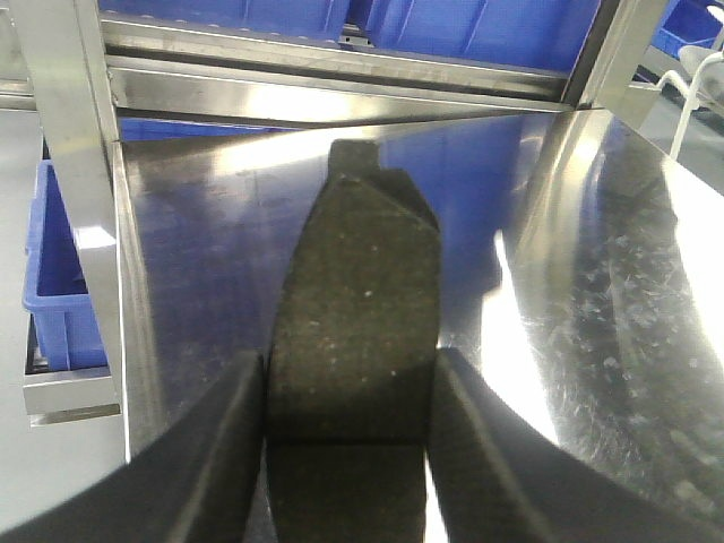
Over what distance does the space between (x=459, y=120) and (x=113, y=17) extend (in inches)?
15.67

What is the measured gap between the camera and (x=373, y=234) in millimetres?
113

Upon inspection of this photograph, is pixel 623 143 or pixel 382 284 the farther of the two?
pixel 623 143

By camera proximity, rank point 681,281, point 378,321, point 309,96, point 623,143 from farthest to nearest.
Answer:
point 623,143 > point 309,96 > point 681,281 > point 378,321

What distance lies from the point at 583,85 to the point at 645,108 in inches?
7.60

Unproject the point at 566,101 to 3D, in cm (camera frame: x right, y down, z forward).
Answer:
(29.4, -19.7, 75.5)

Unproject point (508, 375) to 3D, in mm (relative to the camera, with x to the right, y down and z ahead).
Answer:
(112, 89, 392)

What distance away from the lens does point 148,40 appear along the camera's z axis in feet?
1.830

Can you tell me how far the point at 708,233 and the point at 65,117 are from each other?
0.631 meters

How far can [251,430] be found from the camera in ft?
0.335

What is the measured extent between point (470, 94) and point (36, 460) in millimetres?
1015

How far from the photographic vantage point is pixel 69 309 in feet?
2.525

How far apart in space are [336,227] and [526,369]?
0.326m

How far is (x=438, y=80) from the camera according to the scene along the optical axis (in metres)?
0.697

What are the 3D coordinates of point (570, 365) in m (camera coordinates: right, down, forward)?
(0.161, 0.086, 0.406)

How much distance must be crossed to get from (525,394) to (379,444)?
0.296m

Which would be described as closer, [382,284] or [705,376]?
[382,284]

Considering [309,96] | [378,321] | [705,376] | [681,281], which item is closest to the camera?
[378,321]

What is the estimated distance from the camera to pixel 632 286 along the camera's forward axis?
0.481 meters

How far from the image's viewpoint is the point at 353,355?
0.371ft

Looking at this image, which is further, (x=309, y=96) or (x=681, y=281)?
(x=309, y=96)

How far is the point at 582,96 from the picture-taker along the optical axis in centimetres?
73.4

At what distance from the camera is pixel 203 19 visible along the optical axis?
65.2 centimetres
